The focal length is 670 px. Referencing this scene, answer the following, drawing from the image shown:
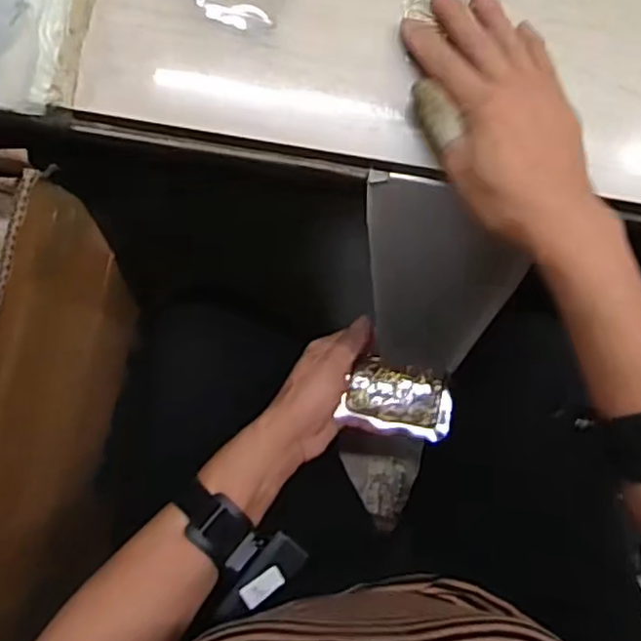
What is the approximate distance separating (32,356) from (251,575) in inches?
8.34

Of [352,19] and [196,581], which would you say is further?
[196,581]

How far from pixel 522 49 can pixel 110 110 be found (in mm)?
245

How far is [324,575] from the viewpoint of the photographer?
632 mm

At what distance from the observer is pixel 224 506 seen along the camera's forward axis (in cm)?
46.7

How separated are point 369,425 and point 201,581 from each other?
0.557 feet

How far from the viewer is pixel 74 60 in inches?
16.12

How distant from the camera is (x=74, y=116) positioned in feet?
1.346

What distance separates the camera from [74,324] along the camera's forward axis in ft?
1.712

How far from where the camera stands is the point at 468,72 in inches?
14.35

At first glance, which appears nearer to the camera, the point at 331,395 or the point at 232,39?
the point at 232,39

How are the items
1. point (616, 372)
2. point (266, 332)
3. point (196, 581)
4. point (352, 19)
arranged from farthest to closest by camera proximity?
point (266, 332)
point (196, 581)
point (352, 19)
point (616, 372)

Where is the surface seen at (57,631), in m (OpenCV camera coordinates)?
(-0.157, 0.186, 0.421)

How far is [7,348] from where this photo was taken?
0.433 meters

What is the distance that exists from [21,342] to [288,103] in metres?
0.233

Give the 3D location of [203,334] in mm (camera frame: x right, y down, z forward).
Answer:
(-114, 13, 666)

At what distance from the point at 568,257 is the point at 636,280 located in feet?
0.143

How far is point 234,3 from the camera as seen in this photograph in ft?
1.318

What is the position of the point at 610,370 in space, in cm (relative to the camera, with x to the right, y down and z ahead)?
(15.6, 2.7, 35.1)

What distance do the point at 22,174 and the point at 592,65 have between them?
0.356 m

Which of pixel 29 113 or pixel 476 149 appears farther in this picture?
pixel 29 113

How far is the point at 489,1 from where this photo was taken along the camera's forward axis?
1.275 ft

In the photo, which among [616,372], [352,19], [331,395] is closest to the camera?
[616,372]
